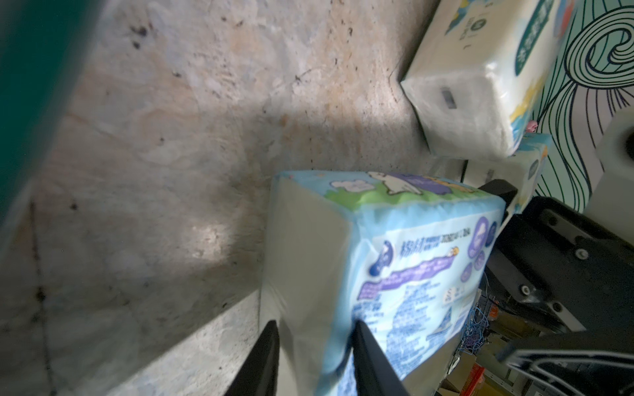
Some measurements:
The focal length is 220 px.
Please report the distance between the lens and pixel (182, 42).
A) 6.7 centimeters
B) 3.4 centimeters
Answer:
A
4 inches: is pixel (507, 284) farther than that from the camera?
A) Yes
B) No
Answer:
A
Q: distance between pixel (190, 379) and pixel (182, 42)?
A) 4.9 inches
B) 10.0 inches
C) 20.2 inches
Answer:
A
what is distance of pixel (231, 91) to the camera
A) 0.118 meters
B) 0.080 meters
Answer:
B
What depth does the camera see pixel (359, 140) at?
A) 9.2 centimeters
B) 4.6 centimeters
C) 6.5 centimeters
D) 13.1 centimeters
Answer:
D
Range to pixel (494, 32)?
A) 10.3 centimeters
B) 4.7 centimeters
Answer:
A
